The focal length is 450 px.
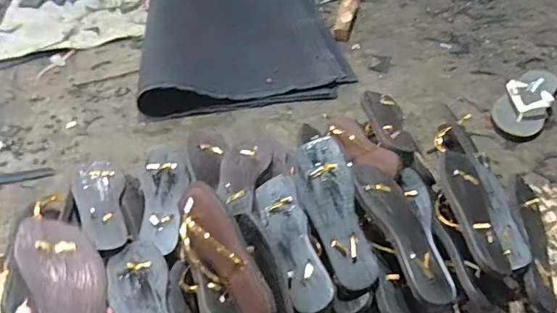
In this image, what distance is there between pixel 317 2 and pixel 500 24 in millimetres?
570

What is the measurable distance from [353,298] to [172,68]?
75.7 cm

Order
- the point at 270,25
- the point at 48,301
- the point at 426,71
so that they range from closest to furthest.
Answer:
the point at 48,301
the point at 426,71
the point at 270,25

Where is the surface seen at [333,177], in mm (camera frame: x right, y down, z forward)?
(84, 33, 688)

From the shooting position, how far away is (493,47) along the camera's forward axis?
1151mm

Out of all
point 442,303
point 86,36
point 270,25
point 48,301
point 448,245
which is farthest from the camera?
point 86,36

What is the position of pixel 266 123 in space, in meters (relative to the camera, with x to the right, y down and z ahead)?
(-0.028, -0.077, 1.054)

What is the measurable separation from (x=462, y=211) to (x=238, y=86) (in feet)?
2.082

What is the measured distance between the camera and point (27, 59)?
1375 mm

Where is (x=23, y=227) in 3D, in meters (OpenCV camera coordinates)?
(-0.272, 0.075, 0.479)

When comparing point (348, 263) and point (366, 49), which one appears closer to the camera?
point (348, 263)

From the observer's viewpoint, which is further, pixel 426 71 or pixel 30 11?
pixel 30 11

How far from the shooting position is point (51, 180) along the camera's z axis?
97.2 centimetres

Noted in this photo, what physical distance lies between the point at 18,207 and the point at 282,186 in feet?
1.863

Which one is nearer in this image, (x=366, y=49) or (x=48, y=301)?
(x=48, y=301)

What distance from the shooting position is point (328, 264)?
662 mm

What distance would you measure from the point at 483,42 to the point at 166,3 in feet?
3.034

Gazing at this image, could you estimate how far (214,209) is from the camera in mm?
634

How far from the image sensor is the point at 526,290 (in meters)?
0.643

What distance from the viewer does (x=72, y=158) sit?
1018mm

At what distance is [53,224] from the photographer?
501mm

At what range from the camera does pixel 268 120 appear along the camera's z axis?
3.468 feet

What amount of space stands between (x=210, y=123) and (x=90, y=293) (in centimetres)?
65.9
